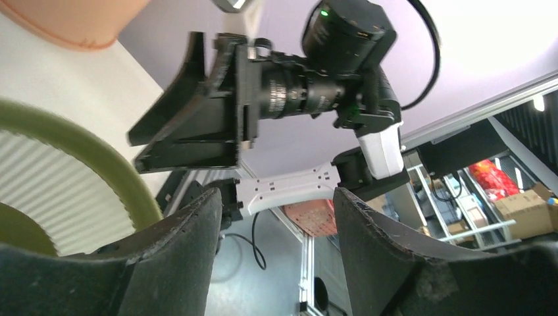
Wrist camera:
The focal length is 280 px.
For the point at <492, 58> and the point at <52, 54>, whose distance to the camera is larger? Answer in JSON.
=> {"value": "point at <492, 58>"}
For the point at <528, 172> and the point at <270, 39>, whose distance to the camera is larger? Answer in JSON.
=> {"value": "point at <528, 172>"}
For the point at <227, 104> and the point at <268, 224>, whose distance to the camera is larger? Answer in JSON.
=> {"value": "point at <268, 224>"}
2000 mm — is the point at <533, 199> closer than that to the camera? Answer in JSON.
=> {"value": false}
Between the point at <533, 199> and the point at <528, 172>, what's the distance, in millimeters? No need to be exact. Answer in JSON.
=> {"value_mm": 696}
So how far is the point at <268, 224> from the point at <270, 39>, in millimeters? No need to be exact. Answer in JSON.
=> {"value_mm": 530}
